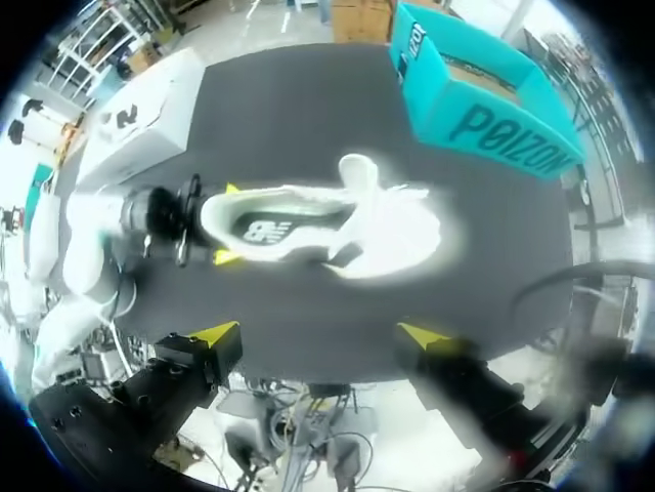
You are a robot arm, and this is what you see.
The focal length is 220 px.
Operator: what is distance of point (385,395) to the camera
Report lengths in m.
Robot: Estimated at 0.966 meters.
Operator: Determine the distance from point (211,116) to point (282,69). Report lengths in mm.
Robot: Somewhere around 181 millimeters.
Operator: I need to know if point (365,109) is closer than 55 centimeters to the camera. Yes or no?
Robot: yes
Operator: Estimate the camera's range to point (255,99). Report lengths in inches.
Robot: The depth is 13.2 inches.
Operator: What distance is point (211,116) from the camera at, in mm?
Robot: Roughly 340 millimeters from the viewpoint.
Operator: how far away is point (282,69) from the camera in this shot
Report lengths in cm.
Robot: Its depth is about 34.0 centimeters.
